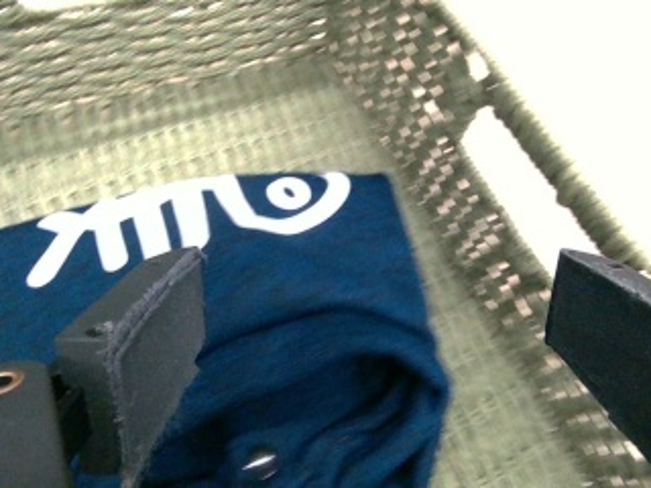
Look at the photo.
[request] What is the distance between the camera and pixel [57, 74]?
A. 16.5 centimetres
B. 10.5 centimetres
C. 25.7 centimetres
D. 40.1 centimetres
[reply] C.
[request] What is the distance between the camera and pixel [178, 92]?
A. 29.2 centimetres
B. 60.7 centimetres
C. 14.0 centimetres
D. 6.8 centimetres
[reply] A.
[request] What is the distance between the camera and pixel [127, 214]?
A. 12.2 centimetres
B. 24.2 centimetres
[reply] B.
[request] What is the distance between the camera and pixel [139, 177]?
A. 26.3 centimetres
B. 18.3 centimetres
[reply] A.
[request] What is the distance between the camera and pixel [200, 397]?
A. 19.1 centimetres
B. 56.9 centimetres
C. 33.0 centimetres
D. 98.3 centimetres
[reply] A.
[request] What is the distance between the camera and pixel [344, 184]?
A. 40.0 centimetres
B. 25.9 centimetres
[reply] B.
